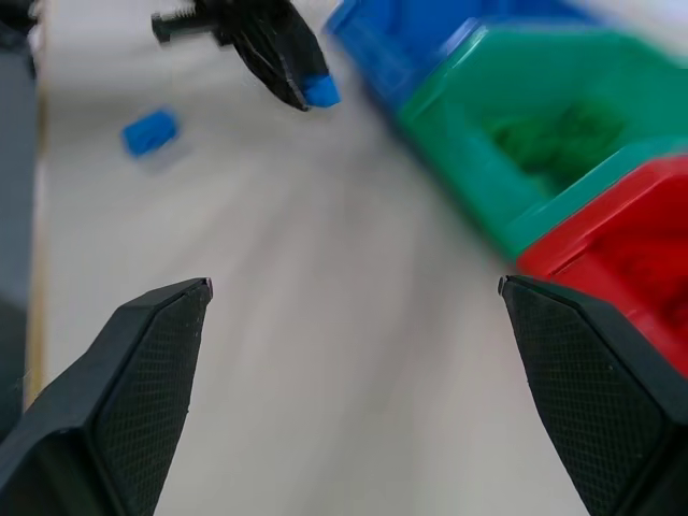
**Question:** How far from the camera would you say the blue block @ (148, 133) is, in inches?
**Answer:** Estimated at 9.4 inches.

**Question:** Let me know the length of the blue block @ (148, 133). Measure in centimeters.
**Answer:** Best guess, 3.2 centimeters.

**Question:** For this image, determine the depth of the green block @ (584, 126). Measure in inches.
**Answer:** The green block @ (584, 126) sits about 11.9 inches away.

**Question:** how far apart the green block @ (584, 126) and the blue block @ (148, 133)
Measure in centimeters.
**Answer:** My estimate is 29.1 centimeters.

